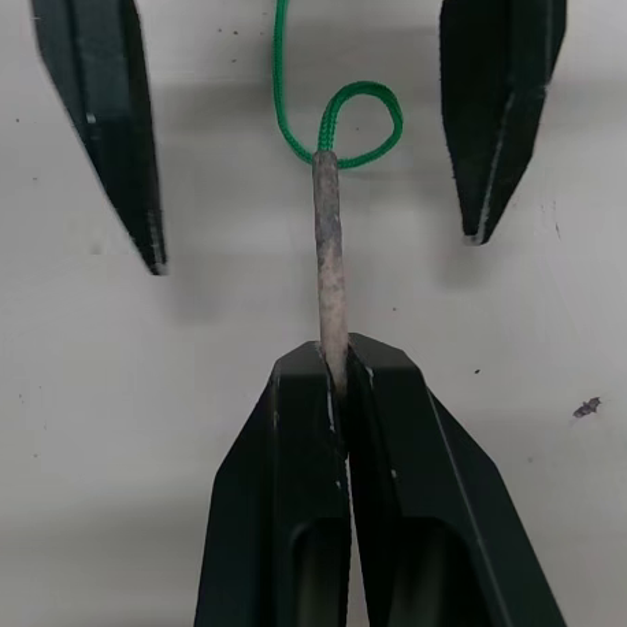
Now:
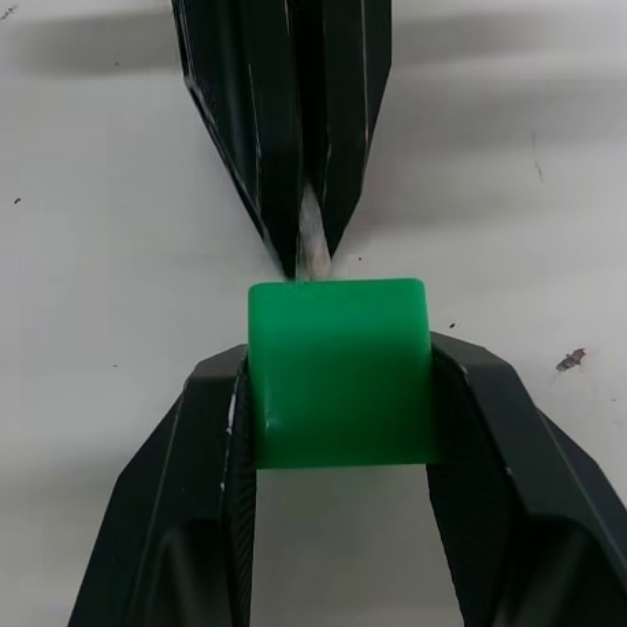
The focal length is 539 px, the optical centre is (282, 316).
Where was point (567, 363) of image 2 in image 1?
[583, 410]
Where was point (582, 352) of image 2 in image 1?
[598, 400]
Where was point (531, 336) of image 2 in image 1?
[552, 382]
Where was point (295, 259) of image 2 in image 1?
moved
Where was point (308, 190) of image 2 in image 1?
moved
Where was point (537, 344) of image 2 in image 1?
[557, 390]
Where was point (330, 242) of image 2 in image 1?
moved
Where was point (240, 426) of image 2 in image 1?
on the gripper
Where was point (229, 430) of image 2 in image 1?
on the gripper
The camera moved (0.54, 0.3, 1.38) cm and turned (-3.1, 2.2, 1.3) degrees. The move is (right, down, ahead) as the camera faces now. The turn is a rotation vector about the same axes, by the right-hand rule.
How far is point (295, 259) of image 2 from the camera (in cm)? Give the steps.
In image 1: it moved, so can't triangulate
Depth by eye ≈ 10.1 cm
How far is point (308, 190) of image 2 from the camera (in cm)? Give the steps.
In image 1: it moved, so can't triangulate
Depth by eye ≈ 9.4 cm
